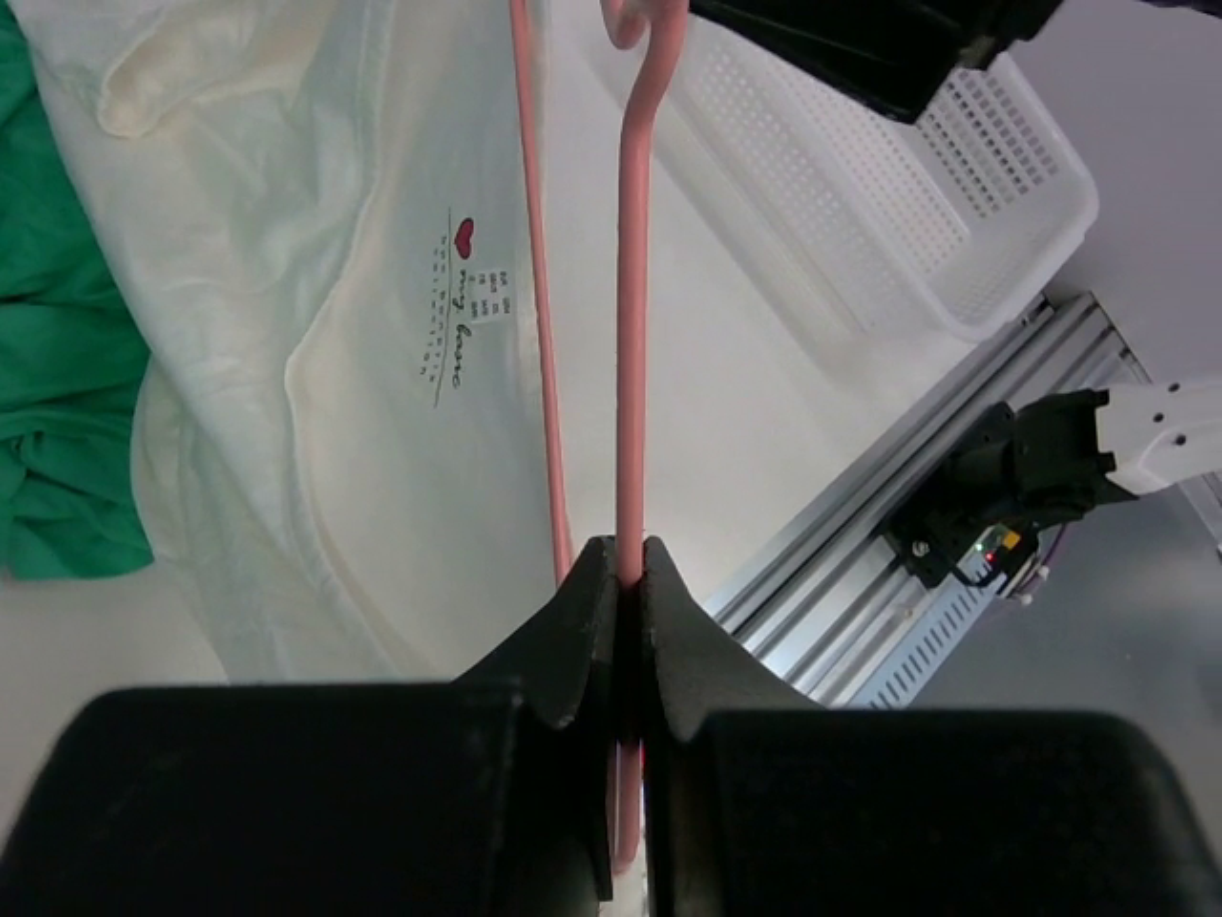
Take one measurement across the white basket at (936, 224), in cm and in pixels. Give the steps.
Real size ≈ 37.1 cm
Edge pixels: (667, 166), (1096, 215)
Size in the image = √((1096 − 667)² + (215 − 166)²) = 432 px
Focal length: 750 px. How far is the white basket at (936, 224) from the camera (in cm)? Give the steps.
Depth = focal length × real size / size in the image = 750 × 37.1 / 432 = 64.4 cm
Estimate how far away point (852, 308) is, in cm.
63.2
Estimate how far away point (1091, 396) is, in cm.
50.6
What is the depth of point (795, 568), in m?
0.56
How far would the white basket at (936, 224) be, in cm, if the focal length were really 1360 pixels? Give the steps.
Depth = focal length × real size / size in the image = 1360 × 37.1 / 432 = 116.8 cm
